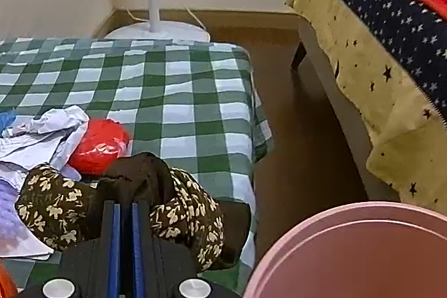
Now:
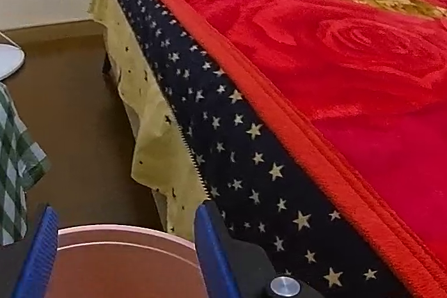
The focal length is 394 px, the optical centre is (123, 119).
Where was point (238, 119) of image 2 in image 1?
out of view
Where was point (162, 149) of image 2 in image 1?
[409, 143]
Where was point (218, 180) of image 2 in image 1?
out of view
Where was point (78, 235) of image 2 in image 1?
[374, 210]
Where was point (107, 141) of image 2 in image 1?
[297, 135]
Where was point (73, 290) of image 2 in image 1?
[342, 269]
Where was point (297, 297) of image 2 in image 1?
on the gripper
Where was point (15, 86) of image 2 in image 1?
hidden
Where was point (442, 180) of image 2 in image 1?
out of view
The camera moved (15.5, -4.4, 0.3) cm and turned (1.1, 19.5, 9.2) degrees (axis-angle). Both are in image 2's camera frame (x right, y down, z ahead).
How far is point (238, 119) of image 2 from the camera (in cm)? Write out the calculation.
In image 1: out of view, so can't triangulate
Depth ~ 27.7 cm
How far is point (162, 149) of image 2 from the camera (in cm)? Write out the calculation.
In image 1: (409, 143)
Lens distortion: too large to triangulate
Depth ~ 46.9 cm
